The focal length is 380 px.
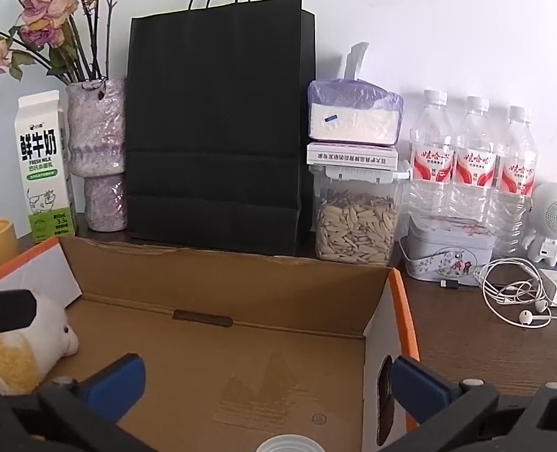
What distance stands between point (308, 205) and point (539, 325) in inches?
12.70

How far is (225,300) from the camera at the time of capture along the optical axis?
0.332 metres

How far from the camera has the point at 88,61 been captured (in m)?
0.506

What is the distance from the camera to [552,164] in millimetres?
468

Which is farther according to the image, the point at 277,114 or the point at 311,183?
the point at 311,183

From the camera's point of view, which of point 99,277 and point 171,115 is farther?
point 171,115

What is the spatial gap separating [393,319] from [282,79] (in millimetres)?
306

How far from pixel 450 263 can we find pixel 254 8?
0.387m

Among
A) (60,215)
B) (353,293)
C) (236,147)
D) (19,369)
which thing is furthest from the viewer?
(60,215)

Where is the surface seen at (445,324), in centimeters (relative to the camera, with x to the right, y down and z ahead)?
(16.7, 9.4, 34.4)

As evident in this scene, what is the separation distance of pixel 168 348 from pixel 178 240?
0.827 ft

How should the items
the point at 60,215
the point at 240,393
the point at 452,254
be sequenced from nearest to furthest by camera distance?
1. the point at 240,393
2. the point at 452,254
3. the point at 60,215

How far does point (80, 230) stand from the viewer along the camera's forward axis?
57.4cm

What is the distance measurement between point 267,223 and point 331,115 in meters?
0.159

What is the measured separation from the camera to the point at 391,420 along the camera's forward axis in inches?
7.01

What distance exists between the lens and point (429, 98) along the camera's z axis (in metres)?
0.468

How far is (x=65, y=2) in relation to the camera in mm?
383

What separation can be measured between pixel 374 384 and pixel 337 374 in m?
0.045

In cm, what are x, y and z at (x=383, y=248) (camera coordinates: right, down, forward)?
(12.9, 2.6, 45.7)

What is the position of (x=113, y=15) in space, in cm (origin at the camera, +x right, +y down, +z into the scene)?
(-28.5, -38.2, 55.4)

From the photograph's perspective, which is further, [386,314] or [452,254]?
[452,254]

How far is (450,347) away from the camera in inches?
12.13

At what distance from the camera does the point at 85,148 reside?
51.0 centimetres
